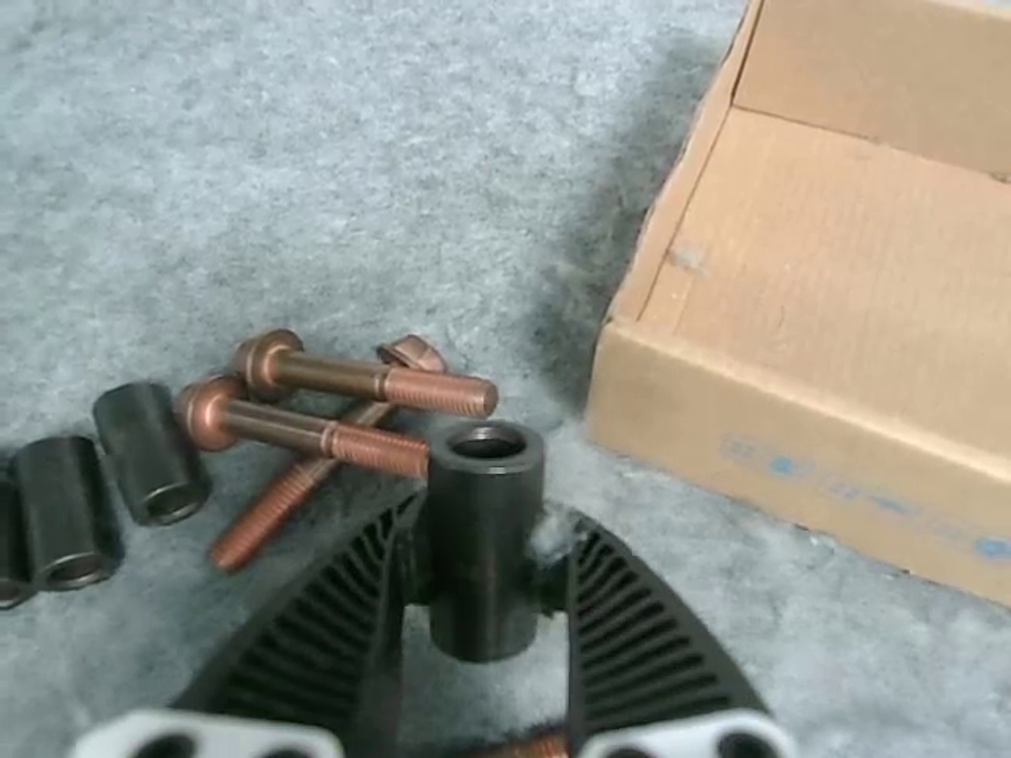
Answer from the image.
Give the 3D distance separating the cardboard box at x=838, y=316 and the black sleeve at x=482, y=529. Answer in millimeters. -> 145
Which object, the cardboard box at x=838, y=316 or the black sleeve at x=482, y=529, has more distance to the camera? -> cardboard box
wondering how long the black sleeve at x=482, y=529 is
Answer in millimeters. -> 40
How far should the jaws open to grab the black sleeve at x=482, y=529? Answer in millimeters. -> 19
